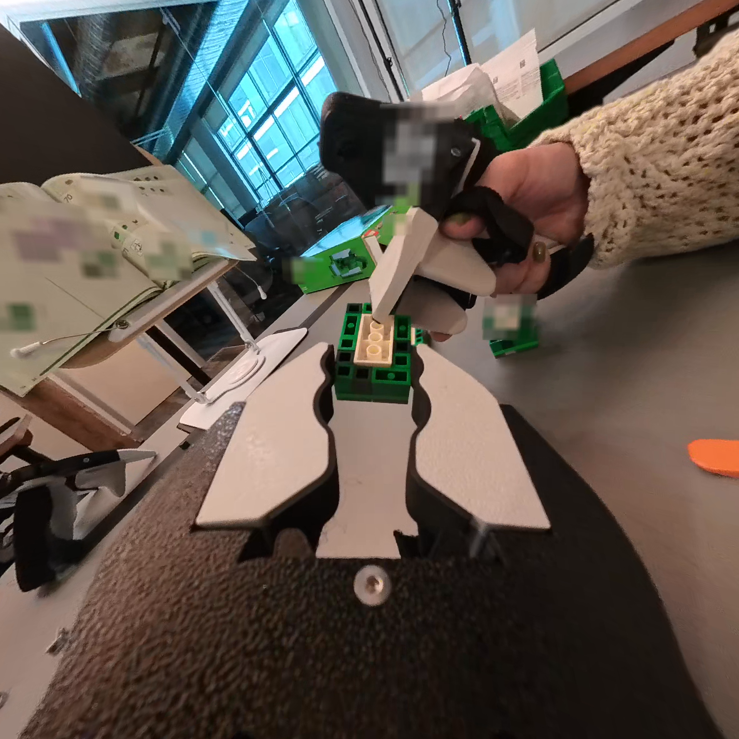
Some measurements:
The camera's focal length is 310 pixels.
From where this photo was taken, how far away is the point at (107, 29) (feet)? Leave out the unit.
9.1
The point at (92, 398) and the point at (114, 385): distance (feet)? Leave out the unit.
0.7
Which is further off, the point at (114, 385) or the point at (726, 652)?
point at (114, 385)
